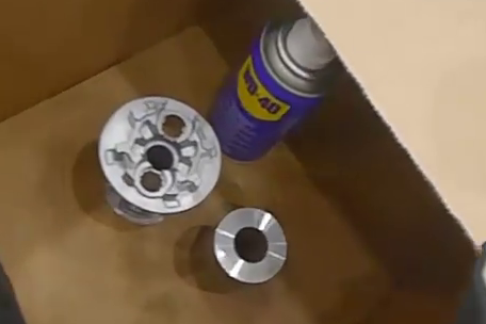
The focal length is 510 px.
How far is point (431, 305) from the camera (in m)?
0.282
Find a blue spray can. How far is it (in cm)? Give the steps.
Location: (286, 73)
Endpoints: (239, 67), (306, 114)
Size in pixels = sqrt((306 - 239)^2 + (114 - 67)^2) = 82 px
Real size ≈ 4.0 cm
Depth = focal length * real size / size in pixels = 510 * 4.0 / 82 = 24.9 cm
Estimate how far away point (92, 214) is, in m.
0.281
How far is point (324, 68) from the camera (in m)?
0.227
